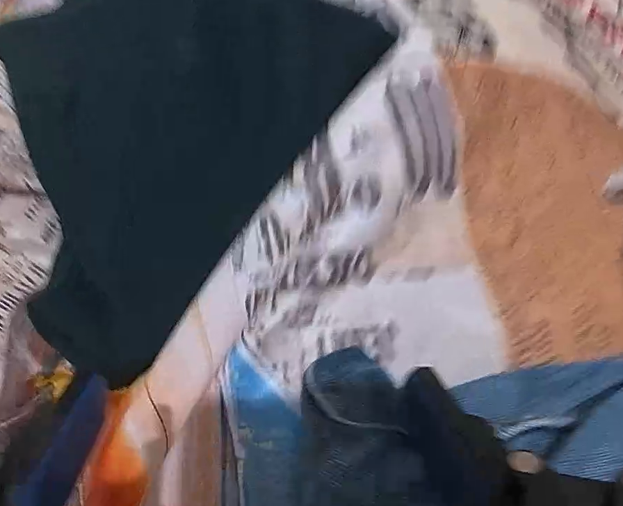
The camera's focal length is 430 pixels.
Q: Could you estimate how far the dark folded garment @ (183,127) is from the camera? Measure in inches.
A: 9.0 inches, roughly.
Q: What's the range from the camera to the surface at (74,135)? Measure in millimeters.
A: 251 millimeters from the camera.
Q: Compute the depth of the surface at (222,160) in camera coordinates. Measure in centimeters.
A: The depth is 20.4 centimeters.
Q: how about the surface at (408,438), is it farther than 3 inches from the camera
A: yes
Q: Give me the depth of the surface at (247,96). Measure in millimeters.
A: Roughly 206 millimeters from the viewpoint.
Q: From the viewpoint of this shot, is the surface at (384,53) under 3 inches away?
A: no
